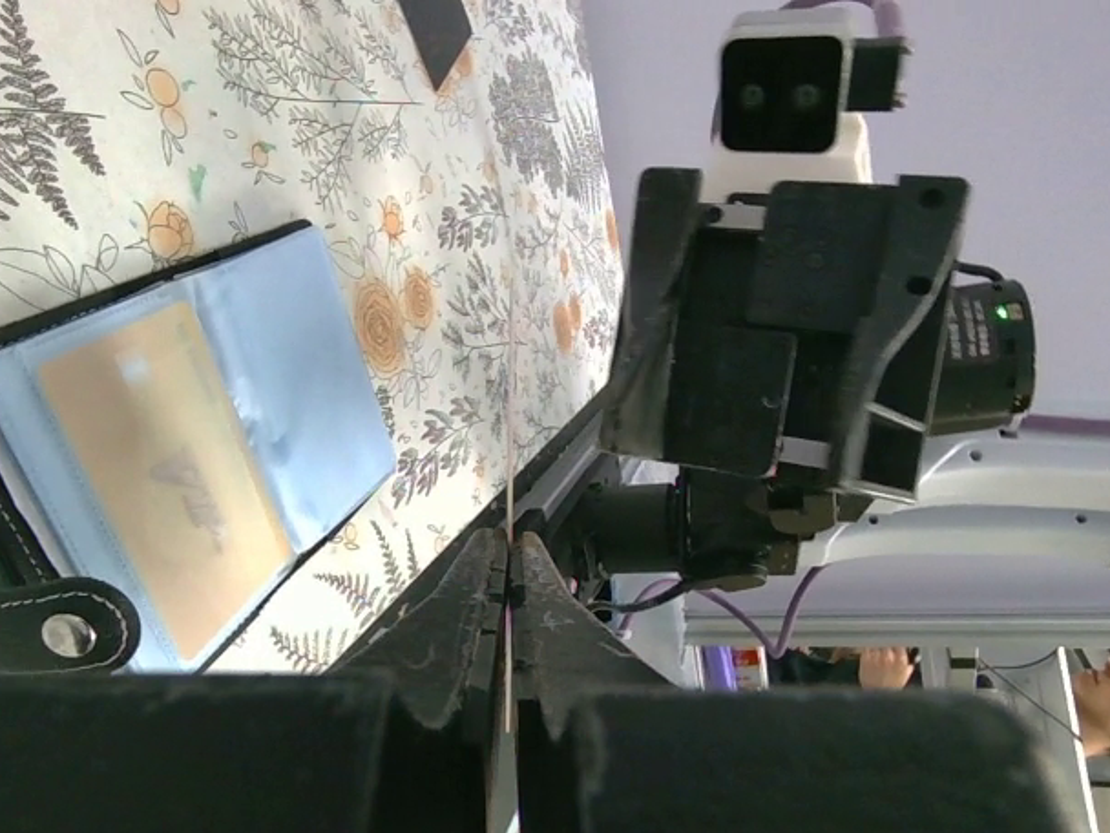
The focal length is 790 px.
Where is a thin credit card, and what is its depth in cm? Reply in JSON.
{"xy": [134, 391], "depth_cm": 20.1}
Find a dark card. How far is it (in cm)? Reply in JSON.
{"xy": [451, 37], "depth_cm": 43.4}
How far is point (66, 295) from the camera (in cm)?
19.5
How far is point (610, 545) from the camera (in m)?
0.54
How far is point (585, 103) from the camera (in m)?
0.70
